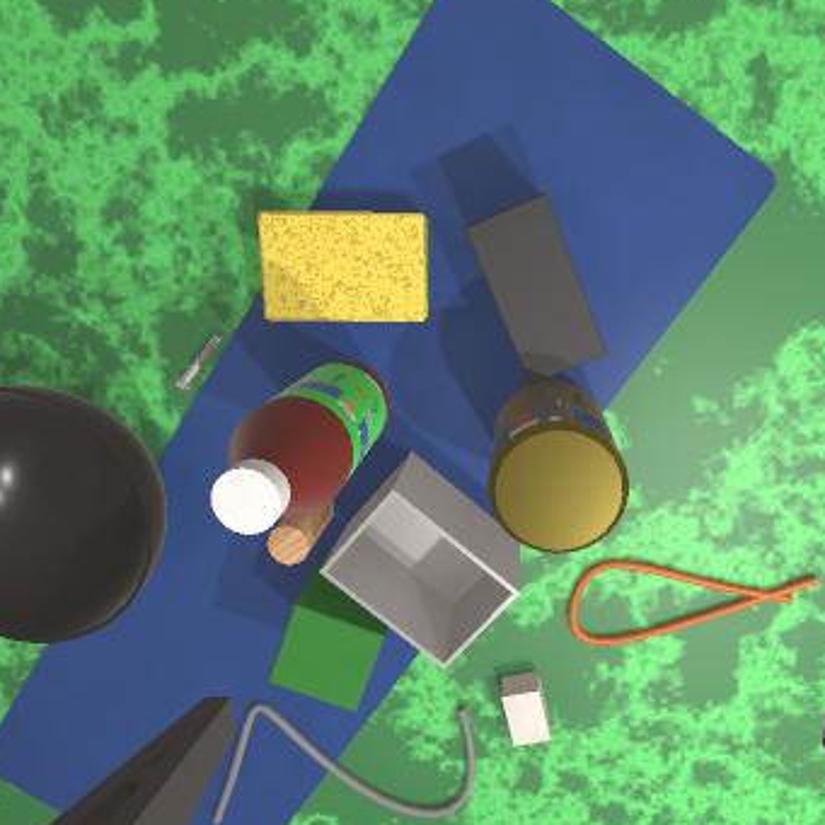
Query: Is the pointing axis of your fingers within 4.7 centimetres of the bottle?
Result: no
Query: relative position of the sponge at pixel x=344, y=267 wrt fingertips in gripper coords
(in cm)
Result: 10.9 centimetres left, 6.6 centimetres up, 32.3 centimetres forward
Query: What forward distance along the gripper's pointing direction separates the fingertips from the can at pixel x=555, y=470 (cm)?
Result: roughly 23.8 centimetres
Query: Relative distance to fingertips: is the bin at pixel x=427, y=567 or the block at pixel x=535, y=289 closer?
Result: the block
